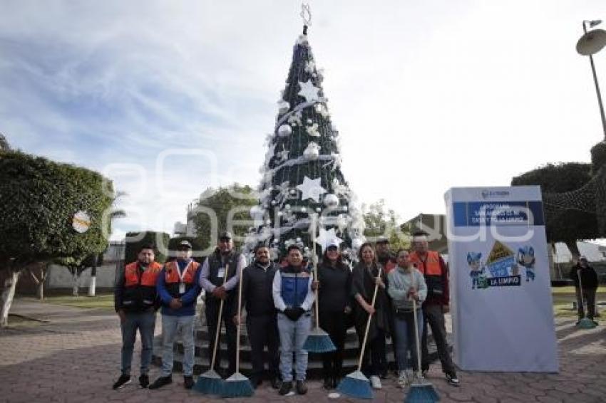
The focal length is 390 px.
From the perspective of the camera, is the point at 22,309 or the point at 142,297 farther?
the point at 22,309

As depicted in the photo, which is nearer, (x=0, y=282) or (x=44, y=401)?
(x=44, y=401)

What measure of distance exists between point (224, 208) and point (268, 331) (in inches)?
1010

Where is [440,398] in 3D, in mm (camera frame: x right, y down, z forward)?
(1591, 2274, 4477)

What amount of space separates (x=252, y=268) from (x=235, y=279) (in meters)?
0.25

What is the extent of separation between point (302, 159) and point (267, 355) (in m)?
3.77

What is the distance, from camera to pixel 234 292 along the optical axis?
16.8 ft

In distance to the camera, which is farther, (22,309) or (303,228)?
(22,309)

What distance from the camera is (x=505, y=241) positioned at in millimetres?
5910

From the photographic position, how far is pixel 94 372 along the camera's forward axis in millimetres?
5816

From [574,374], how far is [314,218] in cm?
443

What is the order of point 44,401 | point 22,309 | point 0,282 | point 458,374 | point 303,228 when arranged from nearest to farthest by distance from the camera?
point 44,401 → point 458,374 → point 303,228 → point 22,309 → point 0,282

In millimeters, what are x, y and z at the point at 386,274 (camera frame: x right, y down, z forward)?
(1142, 1005, 5336)

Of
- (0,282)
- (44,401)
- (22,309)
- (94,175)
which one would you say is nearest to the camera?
(44,401)

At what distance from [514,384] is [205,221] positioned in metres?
27.7

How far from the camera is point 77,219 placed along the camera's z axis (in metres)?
11.5

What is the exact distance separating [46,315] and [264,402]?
45.2ft

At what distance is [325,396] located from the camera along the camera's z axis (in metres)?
4.52

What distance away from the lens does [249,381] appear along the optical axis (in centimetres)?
439

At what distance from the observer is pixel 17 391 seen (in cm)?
489

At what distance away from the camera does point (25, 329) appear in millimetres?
10758

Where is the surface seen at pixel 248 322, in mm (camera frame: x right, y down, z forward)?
(-696, 1541, 4949)

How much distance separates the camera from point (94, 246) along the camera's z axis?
12203 millimetres
